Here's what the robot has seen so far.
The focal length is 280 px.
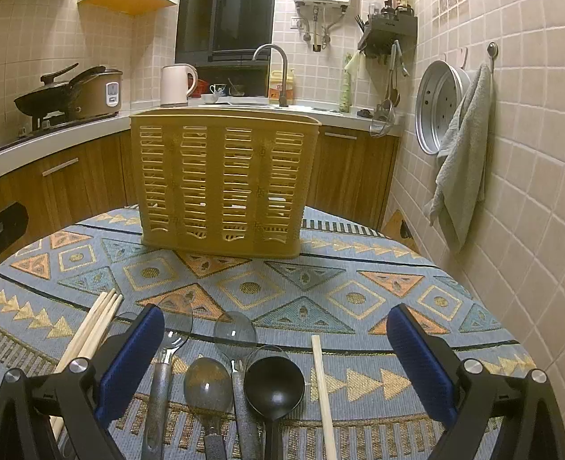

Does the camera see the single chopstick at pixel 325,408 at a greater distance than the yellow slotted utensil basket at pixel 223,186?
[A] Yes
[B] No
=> B
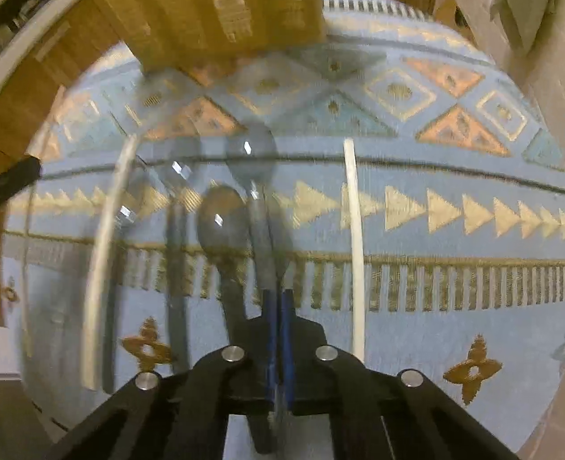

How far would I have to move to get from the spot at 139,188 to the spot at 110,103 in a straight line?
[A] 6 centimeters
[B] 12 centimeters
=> B
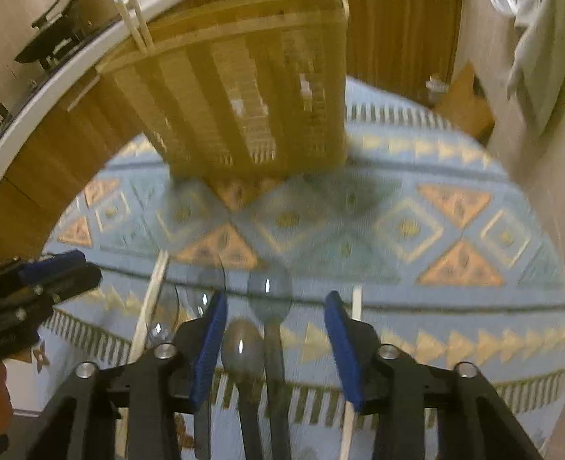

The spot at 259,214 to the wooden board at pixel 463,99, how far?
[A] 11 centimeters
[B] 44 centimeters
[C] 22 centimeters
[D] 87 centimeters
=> D
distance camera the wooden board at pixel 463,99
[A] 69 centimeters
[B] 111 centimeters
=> A
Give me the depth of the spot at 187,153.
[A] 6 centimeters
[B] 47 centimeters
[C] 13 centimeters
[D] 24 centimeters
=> D
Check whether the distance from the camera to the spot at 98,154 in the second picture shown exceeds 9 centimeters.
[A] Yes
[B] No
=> A
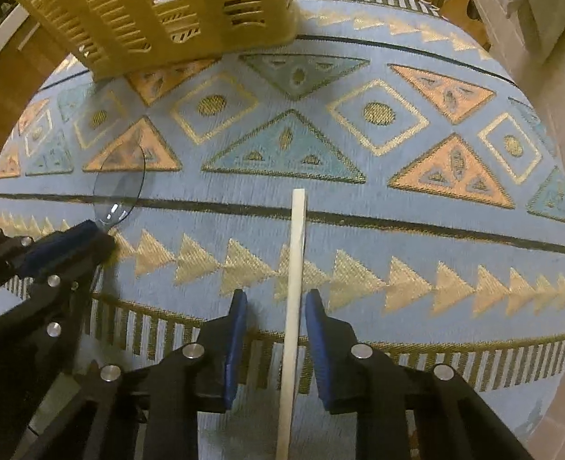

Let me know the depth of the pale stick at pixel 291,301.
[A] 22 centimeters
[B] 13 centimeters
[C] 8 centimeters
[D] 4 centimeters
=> B
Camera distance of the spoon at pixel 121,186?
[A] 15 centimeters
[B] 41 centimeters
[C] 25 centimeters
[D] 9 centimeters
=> A
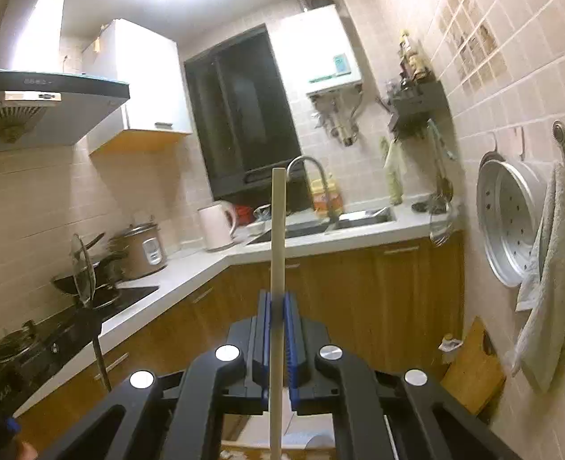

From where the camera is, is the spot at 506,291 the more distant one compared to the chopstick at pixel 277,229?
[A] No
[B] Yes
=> B
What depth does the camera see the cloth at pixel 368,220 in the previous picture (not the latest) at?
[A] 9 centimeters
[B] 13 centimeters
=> B
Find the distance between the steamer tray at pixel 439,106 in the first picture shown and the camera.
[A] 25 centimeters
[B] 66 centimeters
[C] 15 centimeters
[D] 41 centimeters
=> B
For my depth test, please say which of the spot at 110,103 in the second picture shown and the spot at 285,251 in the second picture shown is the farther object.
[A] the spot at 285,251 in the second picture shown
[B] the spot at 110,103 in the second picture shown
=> B
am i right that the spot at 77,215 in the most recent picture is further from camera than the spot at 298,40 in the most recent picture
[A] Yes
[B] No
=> B
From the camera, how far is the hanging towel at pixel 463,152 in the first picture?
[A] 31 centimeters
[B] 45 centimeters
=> B
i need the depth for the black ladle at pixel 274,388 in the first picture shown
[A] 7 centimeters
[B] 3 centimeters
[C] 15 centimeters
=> C
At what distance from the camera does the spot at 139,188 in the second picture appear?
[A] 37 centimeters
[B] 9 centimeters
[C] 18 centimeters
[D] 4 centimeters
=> C
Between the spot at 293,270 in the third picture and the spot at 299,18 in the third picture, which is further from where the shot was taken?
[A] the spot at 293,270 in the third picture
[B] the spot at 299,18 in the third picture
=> A
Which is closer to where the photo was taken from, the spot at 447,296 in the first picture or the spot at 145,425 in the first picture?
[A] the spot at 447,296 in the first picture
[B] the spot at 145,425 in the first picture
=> B
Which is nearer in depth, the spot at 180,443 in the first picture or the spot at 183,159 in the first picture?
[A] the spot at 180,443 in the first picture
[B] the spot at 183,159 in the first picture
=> A
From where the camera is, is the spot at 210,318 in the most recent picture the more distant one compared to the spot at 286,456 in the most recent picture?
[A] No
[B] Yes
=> B
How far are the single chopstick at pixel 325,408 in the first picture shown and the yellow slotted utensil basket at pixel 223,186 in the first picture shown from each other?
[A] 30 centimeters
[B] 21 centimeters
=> B
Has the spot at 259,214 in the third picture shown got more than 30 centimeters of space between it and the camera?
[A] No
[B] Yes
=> A
